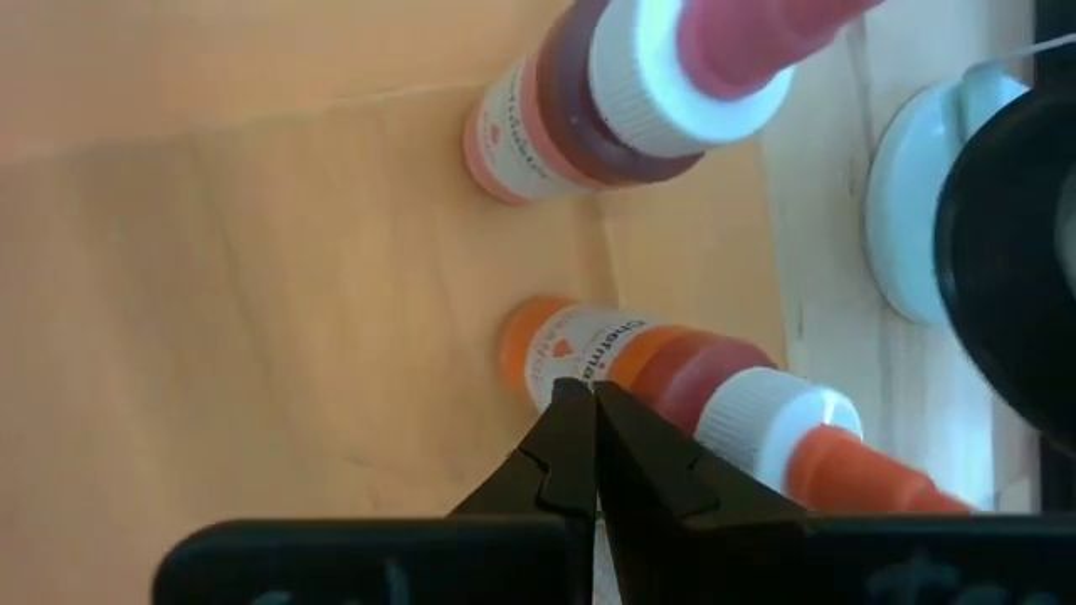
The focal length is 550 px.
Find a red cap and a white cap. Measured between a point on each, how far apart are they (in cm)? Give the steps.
Red cap: at (745, 36), depth ≈ 6.6 cm
White cap: at (666, 118), depth ≈ 7.6 cm
Difference across the image ≈ 1.0 cm
Depth difference = 7.6 − 6.6 = 1.0 cm
Straight-line distance = √(difference across the image² + depth difference²) = √(1.0² + 1.0²) = 1.4 cm
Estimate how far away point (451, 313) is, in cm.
16.6
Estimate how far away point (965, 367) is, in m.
0.249
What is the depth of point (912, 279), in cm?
21.5
